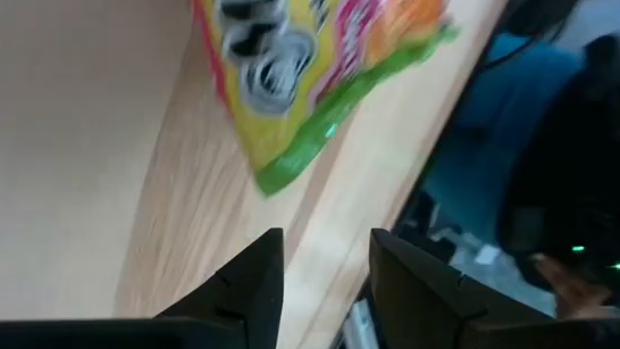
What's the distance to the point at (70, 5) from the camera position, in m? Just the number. 0.081
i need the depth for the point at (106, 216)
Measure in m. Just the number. 0.110
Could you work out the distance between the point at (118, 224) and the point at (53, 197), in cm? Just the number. 2.3
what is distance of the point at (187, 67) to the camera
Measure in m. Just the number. 0.110
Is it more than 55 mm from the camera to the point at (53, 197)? yes
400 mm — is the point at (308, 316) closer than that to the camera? yes
